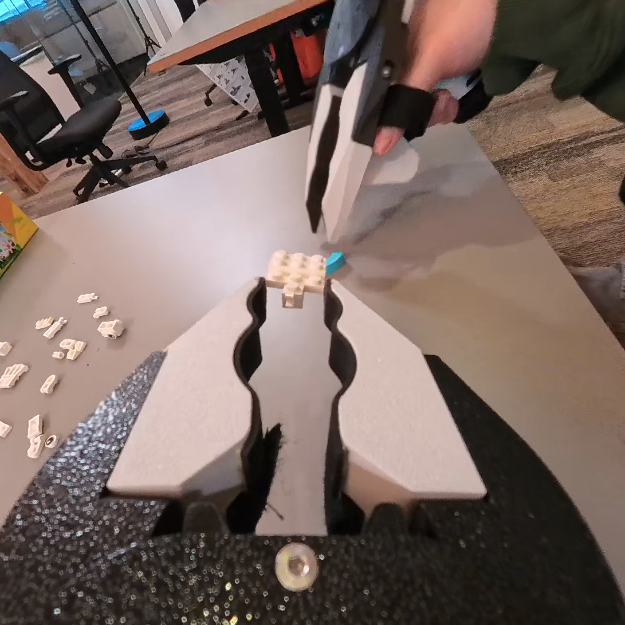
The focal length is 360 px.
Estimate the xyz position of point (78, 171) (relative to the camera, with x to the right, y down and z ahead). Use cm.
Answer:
(-201.4, -120.1, 295.9)

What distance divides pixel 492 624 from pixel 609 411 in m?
0.151

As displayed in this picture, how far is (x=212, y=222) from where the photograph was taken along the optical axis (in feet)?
1.180

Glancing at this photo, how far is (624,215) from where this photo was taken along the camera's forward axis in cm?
110.4

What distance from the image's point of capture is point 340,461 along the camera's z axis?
7.2cm

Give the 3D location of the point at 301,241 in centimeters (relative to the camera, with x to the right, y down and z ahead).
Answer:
(-1.1, -5.8, 29.6)

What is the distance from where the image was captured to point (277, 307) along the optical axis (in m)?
0.254

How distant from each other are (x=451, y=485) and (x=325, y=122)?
248 millimetres

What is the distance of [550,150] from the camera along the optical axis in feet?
4.563

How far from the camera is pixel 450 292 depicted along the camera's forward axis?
22.1 cm

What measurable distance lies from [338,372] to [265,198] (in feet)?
0.945

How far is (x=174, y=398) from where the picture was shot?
0.259 feet

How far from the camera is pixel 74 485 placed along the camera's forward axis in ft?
0.198

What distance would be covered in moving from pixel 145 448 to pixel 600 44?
27.6 centimetres

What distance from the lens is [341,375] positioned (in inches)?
4.18

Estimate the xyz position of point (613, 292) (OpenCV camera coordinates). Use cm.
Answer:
(21.9, -1.4, 27.6)
